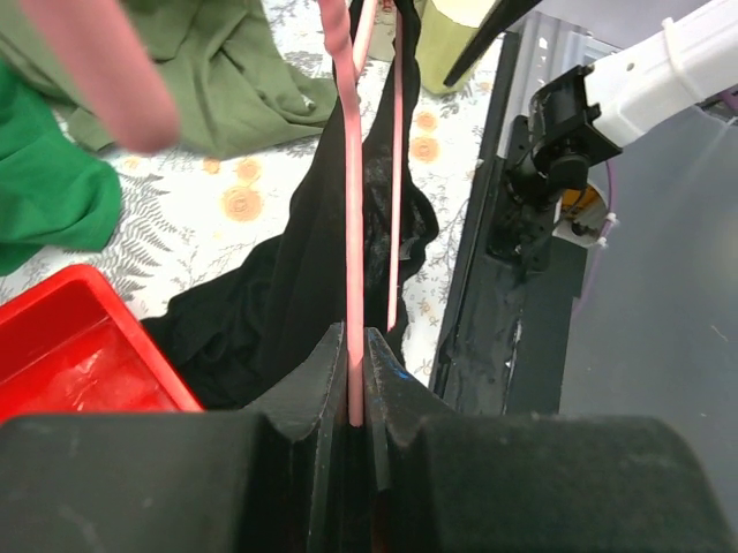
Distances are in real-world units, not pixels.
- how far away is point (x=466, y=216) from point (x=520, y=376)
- 18.2 centimetres.
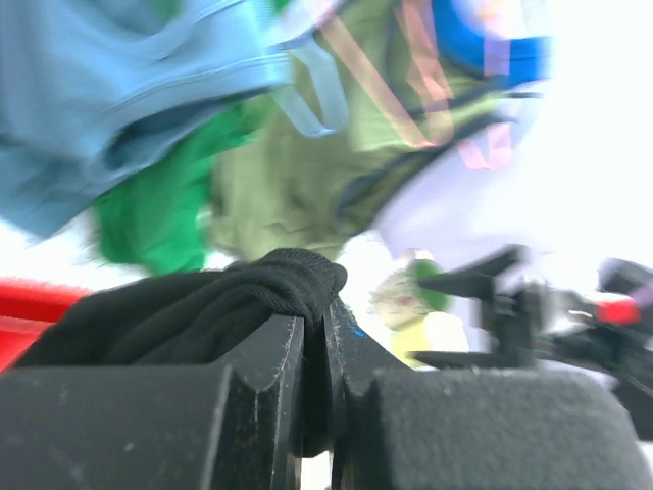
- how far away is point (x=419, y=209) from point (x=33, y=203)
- 65.2 centimetres.
